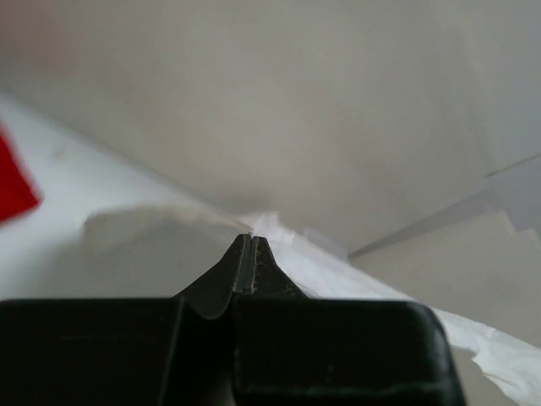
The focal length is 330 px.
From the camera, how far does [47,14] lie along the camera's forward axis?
40.5 centimetres

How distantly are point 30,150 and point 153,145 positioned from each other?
7.32 inches

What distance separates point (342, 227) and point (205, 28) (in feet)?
2.09

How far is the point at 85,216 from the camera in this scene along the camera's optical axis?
508 mm

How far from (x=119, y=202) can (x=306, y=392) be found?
23.50 inches

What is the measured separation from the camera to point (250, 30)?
0.44 m

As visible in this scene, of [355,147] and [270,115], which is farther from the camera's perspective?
[355,147]

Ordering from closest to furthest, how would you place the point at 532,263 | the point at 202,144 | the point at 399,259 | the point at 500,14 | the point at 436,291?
the point at 500,14 → the point at 202,144 → the point at 532,263 → the point at 436,291 → the point at 399,259

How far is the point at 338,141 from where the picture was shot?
633mm

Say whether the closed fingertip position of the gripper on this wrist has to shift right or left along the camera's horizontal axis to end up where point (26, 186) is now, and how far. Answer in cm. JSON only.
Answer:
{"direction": "left", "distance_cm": 29.8}

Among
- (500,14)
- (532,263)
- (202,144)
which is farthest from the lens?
(532,263)

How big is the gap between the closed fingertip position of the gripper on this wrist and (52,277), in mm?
399

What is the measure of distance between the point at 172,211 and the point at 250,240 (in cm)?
56.1

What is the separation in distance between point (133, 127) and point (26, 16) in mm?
197

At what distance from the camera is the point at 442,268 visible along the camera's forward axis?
0.90 metres

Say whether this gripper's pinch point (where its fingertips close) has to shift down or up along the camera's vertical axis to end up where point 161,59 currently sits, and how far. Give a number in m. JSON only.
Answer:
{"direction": "up", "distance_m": 0.223}

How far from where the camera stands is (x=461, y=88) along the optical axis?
0.55m

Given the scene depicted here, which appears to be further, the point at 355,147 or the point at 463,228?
the point at 463,228

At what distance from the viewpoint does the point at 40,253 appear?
431 millimetres

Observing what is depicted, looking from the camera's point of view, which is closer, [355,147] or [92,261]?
[92,261]

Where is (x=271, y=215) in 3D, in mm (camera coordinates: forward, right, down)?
(824, 19, 22)

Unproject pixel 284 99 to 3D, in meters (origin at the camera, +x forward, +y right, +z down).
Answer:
(0.540, 0.033, -0.174)

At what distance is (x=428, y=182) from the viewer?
2.541ft

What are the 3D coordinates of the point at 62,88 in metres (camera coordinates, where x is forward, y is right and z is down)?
(0.488, -0.299, -0.175)

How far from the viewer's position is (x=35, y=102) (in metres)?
0.51

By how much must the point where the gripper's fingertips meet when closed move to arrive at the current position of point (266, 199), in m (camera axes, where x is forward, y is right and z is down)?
(0.615, 0.011, -0.033)
